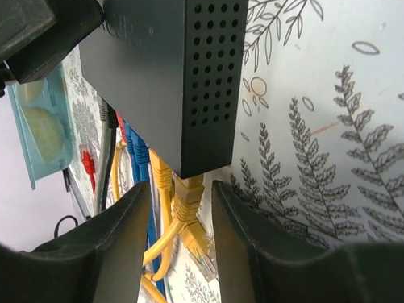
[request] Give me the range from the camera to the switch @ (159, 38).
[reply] 116 mm.
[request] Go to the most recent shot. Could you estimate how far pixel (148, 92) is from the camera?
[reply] 136 mm.
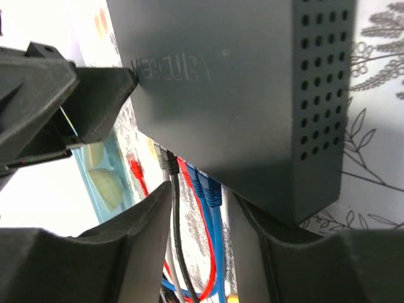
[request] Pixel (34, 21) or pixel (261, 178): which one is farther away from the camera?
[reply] Pixel (34, 21).
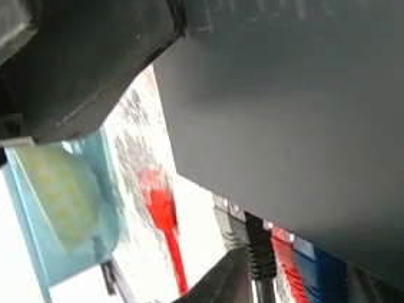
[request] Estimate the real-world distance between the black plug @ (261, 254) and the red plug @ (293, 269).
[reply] 14 mm.
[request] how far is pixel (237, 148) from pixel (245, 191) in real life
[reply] 12 mm.
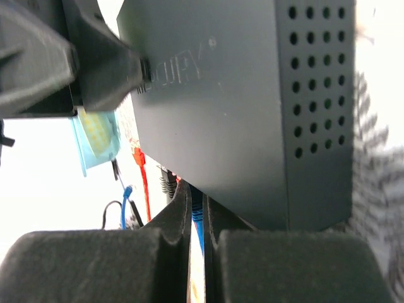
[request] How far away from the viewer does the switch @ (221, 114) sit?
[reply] 76 mm.
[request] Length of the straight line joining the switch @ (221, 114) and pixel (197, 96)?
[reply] 16 mm.
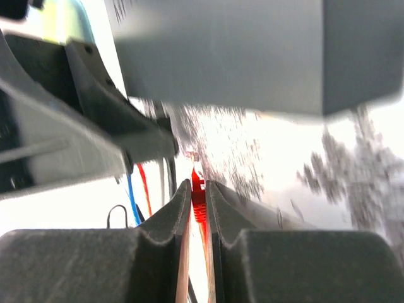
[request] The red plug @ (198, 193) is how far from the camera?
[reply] 137 mm.
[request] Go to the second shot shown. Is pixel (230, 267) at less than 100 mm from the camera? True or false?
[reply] False.
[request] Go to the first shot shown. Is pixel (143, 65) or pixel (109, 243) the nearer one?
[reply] Pixel (109, 243).
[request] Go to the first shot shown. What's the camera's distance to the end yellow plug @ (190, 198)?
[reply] 148 mm.
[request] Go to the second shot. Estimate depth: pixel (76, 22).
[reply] 466 mm.
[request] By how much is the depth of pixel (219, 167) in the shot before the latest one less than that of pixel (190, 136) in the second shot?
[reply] 41 mm.
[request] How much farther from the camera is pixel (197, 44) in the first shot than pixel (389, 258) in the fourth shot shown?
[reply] 39 mm.
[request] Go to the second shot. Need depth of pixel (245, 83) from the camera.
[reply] 78 mm.
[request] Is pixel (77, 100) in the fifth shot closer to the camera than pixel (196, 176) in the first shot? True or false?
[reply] False.
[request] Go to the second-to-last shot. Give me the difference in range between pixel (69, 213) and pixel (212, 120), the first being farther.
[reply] 661 mm.
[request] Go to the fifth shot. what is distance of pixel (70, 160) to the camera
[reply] 125 mm.
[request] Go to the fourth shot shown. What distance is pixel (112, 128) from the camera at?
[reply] 536 mm.
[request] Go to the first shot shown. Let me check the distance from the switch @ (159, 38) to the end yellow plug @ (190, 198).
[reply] 72 mm.
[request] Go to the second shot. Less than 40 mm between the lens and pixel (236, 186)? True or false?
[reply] False.
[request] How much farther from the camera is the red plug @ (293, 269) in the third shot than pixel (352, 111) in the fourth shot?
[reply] 89 mm.
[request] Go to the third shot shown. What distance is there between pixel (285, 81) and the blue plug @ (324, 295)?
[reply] 60 mm.
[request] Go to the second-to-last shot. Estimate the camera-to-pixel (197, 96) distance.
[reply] 88 mm.
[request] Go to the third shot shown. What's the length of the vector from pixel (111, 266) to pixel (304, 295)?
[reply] 643 mm.
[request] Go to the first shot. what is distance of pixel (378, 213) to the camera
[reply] 86 mm.
